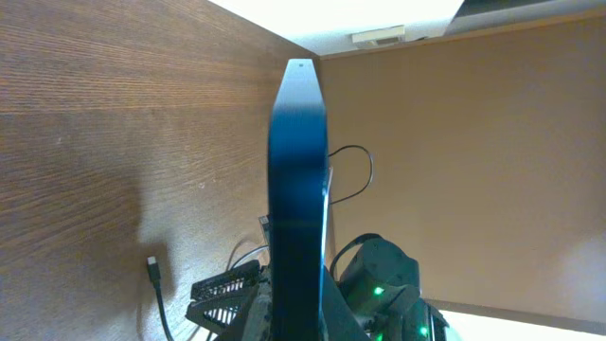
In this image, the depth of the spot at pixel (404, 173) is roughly 37.8 inches.
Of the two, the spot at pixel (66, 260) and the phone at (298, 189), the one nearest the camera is the phone at (298, 189).
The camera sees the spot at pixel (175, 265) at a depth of 14.0 inches.
